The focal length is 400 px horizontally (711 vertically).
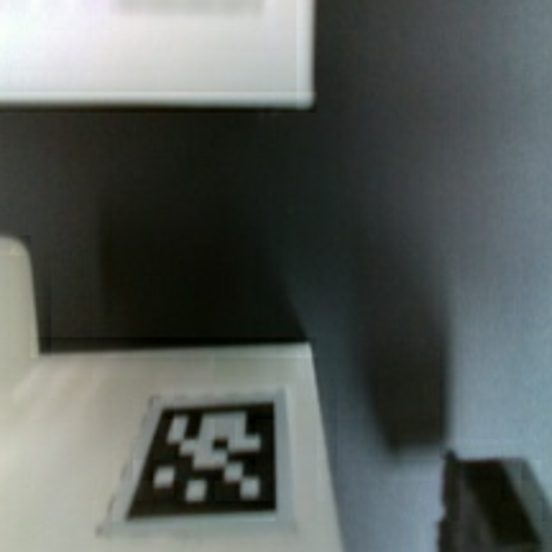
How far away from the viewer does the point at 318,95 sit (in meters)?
0.08

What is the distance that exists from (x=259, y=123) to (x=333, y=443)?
4.3 centimetres

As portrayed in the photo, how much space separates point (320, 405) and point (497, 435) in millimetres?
41

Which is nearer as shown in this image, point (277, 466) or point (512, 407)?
point (277, 466)

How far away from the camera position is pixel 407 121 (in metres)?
0.08

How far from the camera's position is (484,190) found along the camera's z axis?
0.08 metres

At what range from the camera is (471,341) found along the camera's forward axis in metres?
0.09

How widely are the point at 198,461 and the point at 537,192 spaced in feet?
0.25

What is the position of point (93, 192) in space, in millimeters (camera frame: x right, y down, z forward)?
(-37, -10, 83)

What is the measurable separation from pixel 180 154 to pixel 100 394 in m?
0.03

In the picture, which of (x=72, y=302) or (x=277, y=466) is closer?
(x=277, y=466)

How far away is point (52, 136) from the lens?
82 mm

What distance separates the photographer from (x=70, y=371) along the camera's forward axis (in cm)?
8.1

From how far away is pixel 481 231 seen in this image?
86mm

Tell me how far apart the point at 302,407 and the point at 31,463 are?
0.04 metres

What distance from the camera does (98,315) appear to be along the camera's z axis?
0.09 meters

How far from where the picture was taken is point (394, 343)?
8.9 centimetres

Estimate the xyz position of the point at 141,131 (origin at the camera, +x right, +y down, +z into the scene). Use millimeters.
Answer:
(-27, -16, 82)

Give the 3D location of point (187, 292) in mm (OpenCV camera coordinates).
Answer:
(-19, 2, 86)
